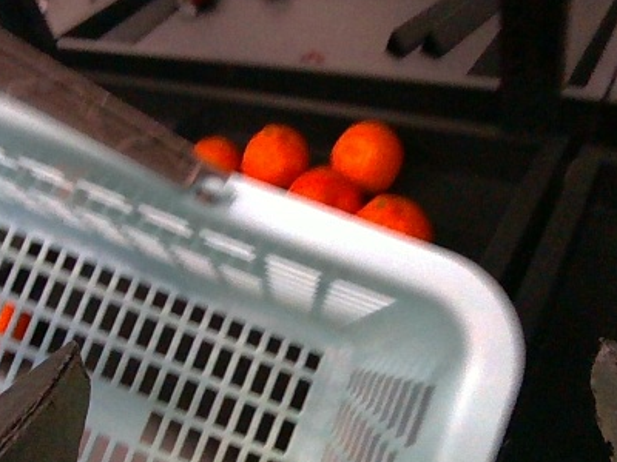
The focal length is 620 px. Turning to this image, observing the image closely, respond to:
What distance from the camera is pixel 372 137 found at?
2.711ft

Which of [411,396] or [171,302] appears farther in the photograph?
[171,302]

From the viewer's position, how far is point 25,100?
179 mm

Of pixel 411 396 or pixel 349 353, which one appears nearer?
pixel 411 396

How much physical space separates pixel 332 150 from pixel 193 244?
1.877 feet

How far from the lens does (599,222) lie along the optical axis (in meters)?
0.702

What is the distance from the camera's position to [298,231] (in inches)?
8.75

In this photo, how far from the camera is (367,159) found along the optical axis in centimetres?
80.6

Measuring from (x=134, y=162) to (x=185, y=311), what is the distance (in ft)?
0.773

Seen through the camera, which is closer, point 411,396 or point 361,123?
point 411,396

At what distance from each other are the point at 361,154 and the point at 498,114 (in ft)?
0.602

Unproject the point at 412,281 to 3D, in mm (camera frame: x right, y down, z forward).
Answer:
(36, 18, 219)

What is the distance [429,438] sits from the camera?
222mm

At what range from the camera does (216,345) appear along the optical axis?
420mm

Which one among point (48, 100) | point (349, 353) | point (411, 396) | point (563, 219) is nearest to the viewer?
point (48, 100)

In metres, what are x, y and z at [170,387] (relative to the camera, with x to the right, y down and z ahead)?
(-0.096, 0.108, 0.423)

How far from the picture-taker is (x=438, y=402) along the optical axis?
0.738 ft

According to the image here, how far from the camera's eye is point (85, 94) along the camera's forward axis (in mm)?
183

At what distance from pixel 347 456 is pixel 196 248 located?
13.4 cm

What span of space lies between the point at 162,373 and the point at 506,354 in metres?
0.273

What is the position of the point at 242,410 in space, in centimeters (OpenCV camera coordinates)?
(-4.6, 12.4, 42.6)

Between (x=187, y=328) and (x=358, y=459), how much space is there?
0.167 meters

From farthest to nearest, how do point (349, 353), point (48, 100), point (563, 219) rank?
point (563, 219) > point (349, 353) > point (48, 100)
